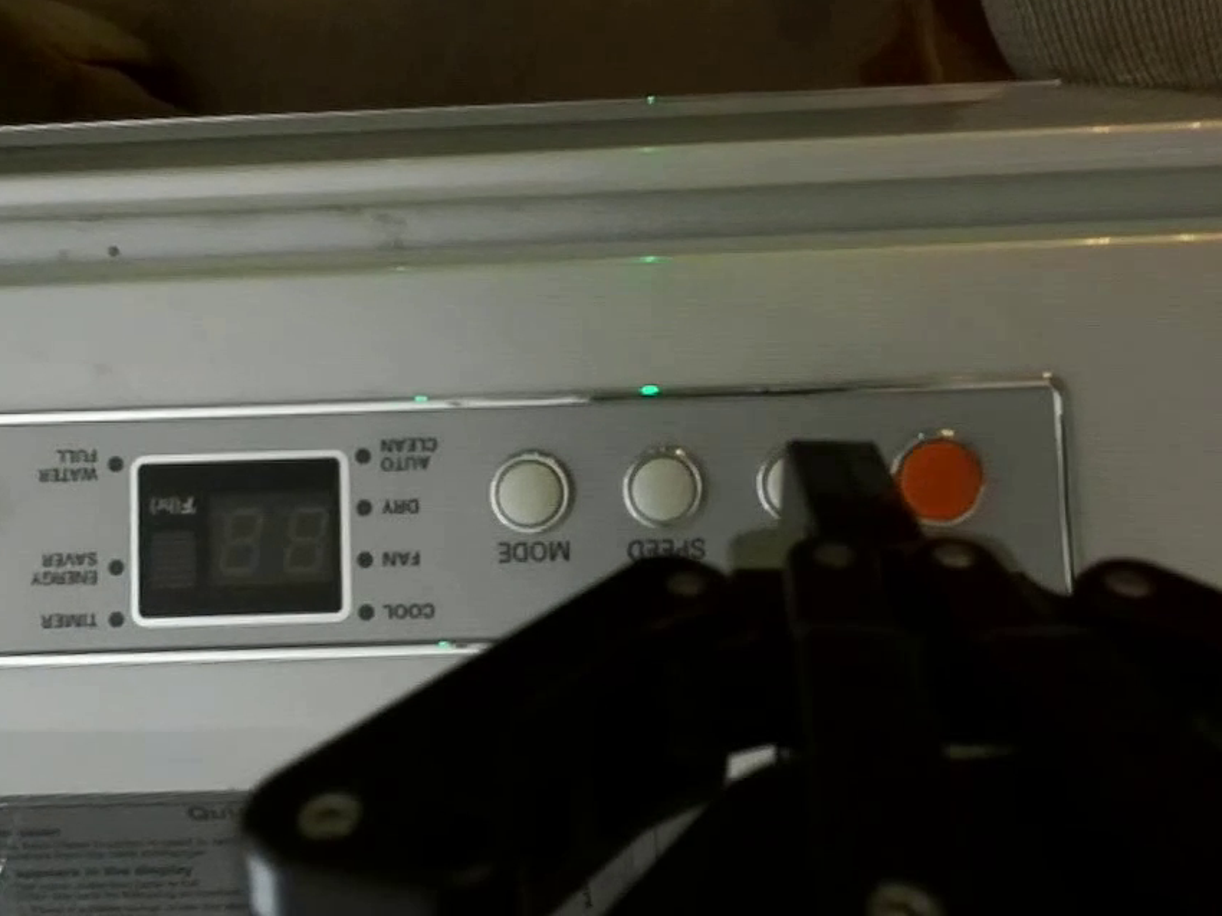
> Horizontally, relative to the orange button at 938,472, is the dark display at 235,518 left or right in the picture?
Left.
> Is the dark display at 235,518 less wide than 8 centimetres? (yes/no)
Yes.
